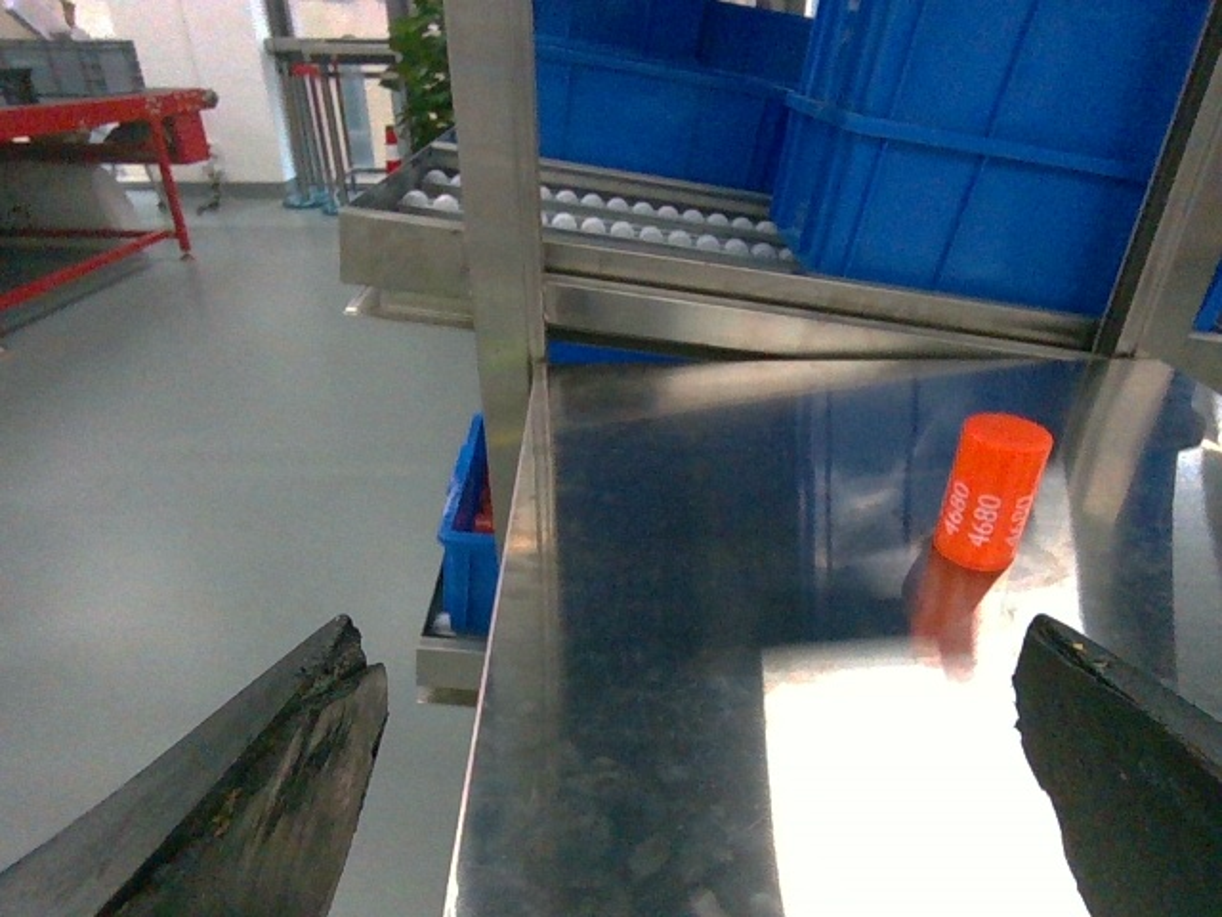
(1) Estimate the capacitor seen at (991, 493)'s real width, not how big it looks in the image. [cm]
Solution: 4.6
(2) How long is the capacitor seen at (991, 493) at its longest point in cm?
Solution: 9.4
(3) What distance separates the capacitor seen at (991, 493) from the camera in cm?
Solution: 42.8
